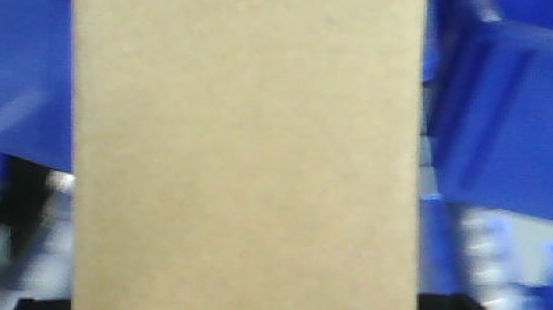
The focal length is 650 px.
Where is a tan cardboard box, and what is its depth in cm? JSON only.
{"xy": [248, 159], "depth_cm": 9.1}
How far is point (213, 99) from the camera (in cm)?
9.1
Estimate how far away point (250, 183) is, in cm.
9.1
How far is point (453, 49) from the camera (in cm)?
62.7
